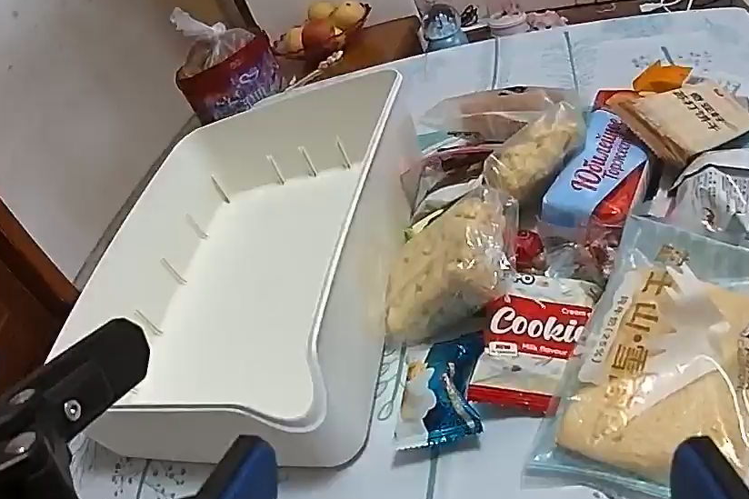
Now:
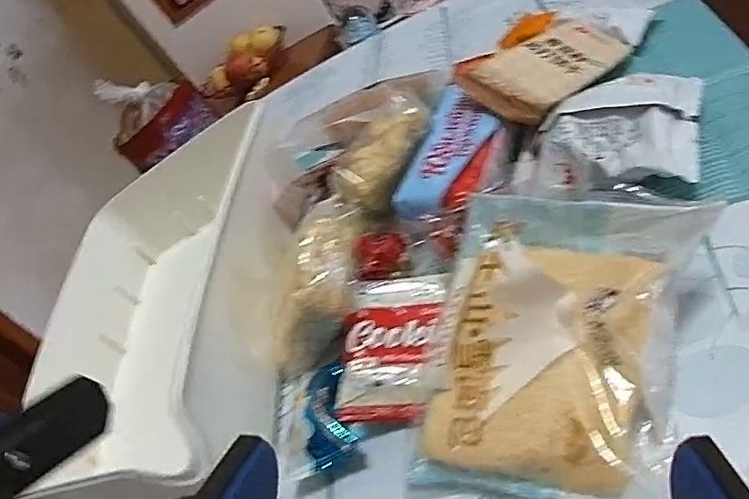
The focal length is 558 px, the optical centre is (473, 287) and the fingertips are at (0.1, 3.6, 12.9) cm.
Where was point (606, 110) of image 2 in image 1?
out of view
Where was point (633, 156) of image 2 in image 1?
out of view
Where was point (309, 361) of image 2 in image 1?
[424, 334]
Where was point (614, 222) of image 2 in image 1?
out of view
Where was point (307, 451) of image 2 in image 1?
[423, 422]
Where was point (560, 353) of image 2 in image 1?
[705, 372]
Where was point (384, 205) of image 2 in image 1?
[527, 204]
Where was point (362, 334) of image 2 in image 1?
[506, 318]
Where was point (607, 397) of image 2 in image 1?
[743, 417]
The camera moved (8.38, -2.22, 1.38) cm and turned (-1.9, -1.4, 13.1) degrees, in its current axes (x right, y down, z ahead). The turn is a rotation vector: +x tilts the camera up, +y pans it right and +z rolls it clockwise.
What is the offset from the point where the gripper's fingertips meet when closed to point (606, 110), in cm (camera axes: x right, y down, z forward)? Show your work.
Same point in image 1: out of view, so can't triangulate
Estimated depth ≈ 29.4 cm
Right of the camera ≈ 7.4 cm
Down from the camera ≈ -9.9 cm
From the fingertips = (right, down, depth) - fingertips = (7.4, -9.9, 29.4) - (0.1, 3.6, 12.9) = (7.3, -13.5, 16.5) cm
Between the fingers? no
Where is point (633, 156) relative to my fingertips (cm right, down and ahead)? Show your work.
Same point in image 1: out of view, so can't triangulate
Estimated depth ≈ 27.6 cm
Right of the camera ≈ 8.3 cm
Down from the camera ≈ -6.8 cm
From the fingertips = (right, down, depth) - fingertips = (8.3, -6.8, 27.6) - (0.1, 3.6, 12.9) = (8.2, -10.4, 14.7) cm
Between the fingers? no
